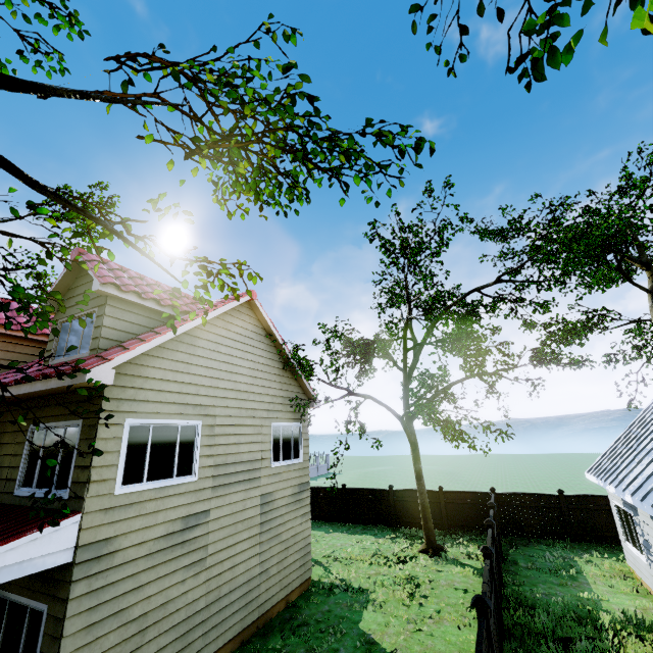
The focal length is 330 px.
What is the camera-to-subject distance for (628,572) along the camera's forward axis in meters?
11.2

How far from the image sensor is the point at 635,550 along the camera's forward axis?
10.5m

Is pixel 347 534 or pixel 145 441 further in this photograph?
pixel 347 534

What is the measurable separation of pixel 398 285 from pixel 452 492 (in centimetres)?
1116

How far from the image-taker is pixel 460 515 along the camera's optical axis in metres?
16.6

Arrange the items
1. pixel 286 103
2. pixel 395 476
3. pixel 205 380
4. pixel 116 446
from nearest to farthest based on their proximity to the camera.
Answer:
pixel 286 103 → pixel 116 446 → pixel 205 380 → pixel 395 476

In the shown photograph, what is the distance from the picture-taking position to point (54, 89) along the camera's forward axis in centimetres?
347

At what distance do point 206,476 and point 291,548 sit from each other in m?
4.67

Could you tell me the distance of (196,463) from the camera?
26.2 ft

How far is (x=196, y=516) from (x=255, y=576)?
9.88ft

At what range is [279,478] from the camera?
10.8 m

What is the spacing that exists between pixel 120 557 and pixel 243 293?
23.3 ft

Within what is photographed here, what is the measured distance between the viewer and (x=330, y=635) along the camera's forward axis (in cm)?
823

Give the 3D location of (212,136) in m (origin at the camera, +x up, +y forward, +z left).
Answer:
(2.77, 4.75, 1.66)

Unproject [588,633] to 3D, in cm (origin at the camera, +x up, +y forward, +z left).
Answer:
(-762, 811, -650)

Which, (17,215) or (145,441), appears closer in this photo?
(17,215)

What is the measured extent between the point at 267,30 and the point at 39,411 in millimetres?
8658

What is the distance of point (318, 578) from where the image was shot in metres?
11.9

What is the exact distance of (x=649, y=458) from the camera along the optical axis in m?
9.05

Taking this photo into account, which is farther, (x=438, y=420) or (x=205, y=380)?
(x=438, y=420)

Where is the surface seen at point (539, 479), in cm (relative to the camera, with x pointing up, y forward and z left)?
(-1586, 3394, -2211)

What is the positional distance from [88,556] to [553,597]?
11455mm

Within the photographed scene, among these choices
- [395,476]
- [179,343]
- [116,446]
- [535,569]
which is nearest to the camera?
[116,446]
